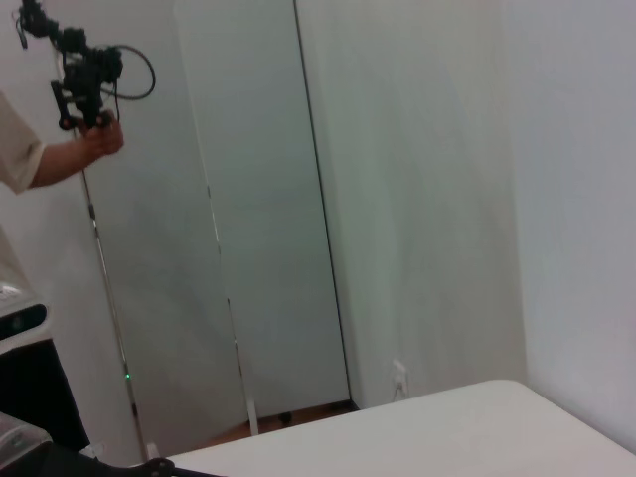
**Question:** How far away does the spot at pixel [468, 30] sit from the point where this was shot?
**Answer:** 0.836 m.

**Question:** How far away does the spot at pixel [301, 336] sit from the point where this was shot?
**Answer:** 1.701 m.

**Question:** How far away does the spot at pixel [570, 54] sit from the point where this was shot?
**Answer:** 0.576 m.

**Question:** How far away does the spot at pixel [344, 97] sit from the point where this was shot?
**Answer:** 1.351 m.

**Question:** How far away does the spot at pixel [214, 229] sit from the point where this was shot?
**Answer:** 1.629 m.

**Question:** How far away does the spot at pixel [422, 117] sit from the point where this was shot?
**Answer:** 1.006 m.

